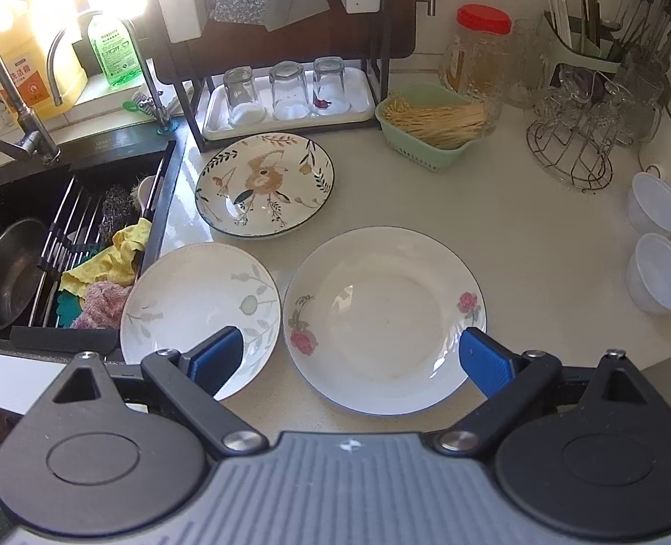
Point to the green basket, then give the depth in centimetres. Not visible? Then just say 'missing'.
<428, 127>, 46 centimeters
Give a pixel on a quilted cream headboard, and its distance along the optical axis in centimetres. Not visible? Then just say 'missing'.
missing
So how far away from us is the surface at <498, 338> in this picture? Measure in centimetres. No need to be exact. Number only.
37
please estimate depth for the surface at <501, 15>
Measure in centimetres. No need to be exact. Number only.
44
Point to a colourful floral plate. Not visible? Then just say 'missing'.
<265, 183>
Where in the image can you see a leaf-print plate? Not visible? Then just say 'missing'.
<201, 304>
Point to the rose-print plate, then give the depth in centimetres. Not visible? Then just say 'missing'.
<384, 318>, 39 centimeters
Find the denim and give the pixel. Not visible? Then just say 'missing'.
missing
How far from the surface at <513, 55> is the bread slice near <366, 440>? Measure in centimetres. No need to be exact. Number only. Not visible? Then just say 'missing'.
missing
